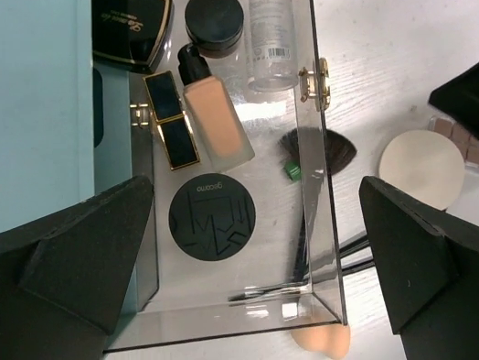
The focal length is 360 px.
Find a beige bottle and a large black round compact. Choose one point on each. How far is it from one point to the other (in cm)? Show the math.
Beige bottle: pixel (217, 117), depth ≈ 26.3 cm
Large black round compact: pixel (213, 216), depth ≈ 25.5 cm
Offset across the image ≈ 7.1 cm
Depth offset = 26.3 − 25.5 = 0.8 cm
Distance = √(offset across the image² + depth offset²) = √(7.1² + 0.8²) = 7.1 cm
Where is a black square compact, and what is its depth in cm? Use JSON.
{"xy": [131, 10], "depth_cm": 27.6}
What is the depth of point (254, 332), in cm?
21.1
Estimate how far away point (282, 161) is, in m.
0.380
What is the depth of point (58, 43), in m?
0.215
